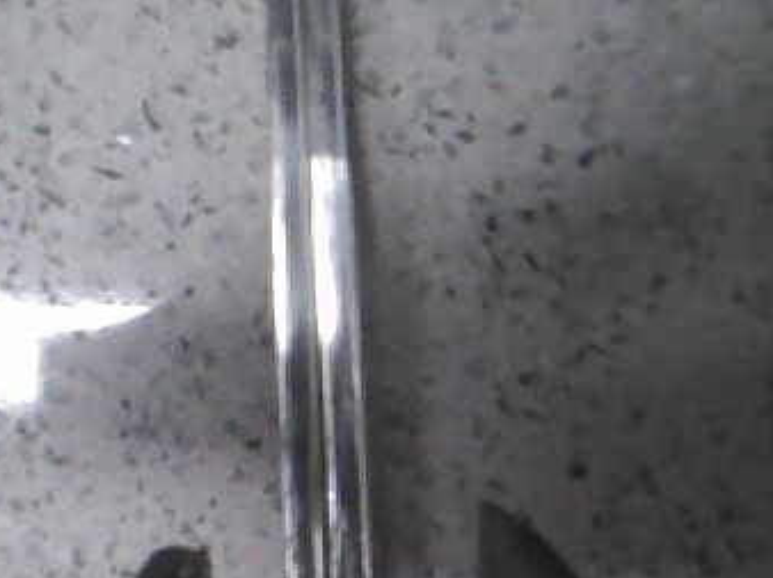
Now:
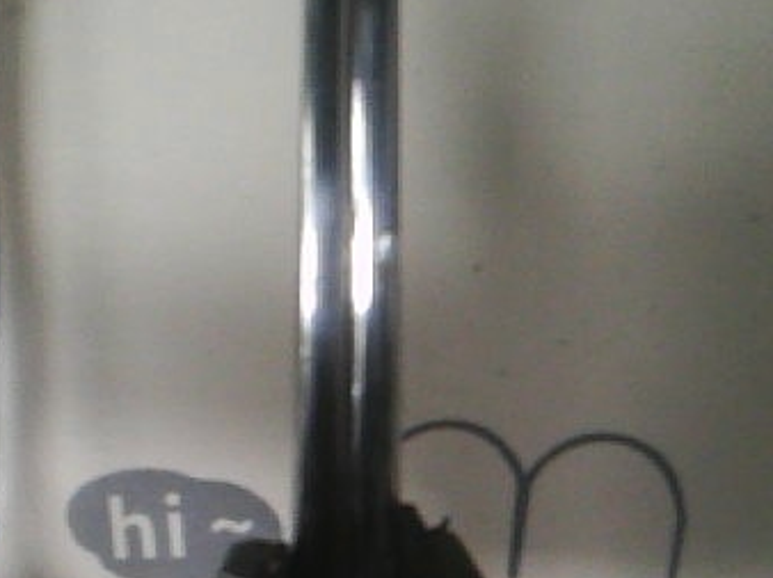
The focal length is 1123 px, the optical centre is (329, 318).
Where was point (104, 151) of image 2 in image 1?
out of view
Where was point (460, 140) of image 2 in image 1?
out of view
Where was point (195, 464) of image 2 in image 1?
out of view
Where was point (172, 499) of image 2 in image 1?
out of view
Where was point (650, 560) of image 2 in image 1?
out of view
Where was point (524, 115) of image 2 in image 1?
out of view
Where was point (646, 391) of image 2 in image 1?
out of view
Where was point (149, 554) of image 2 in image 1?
out of view
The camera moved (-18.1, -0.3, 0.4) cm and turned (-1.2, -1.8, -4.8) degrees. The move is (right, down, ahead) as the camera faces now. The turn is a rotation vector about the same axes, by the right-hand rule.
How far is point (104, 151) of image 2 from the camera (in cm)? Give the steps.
Same point in image 1: out of view, so can't triangulate
Estimated depth: about 15.6 cm
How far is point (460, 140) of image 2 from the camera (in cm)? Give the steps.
Same point in image 1: out of view, so can't triangulate
Estimated depth: about 15.2 cm
